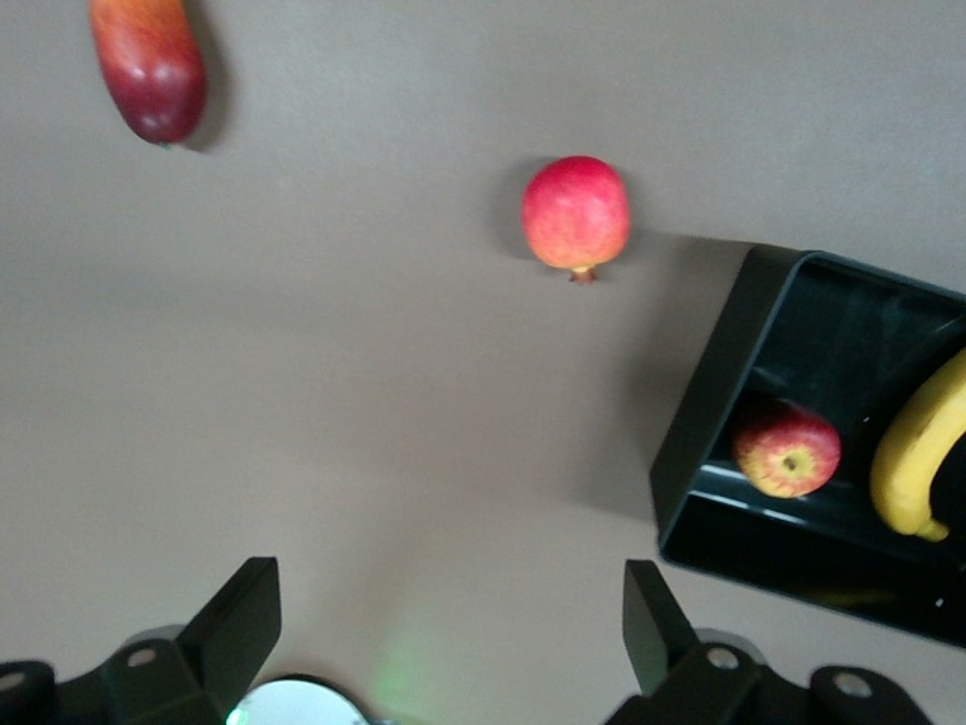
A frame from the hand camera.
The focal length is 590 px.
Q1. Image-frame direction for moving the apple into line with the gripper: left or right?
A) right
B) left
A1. B

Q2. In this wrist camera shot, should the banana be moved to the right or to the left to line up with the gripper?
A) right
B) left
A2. B

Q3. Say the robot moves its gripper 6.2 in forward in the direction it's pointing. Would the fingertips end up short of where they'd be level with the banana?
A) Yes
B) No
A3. A

